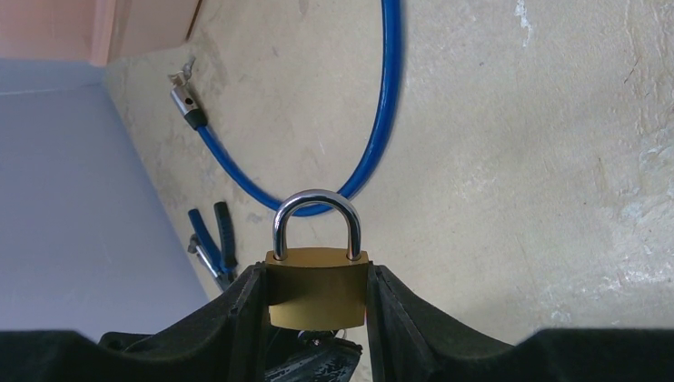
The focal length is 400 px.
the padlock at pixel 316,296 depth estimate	5.8 inches
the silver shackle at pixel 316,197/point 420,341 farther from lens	the silver shackle at pixel 316,197
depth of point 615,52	8.3 inches
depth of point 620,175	8.8 inches
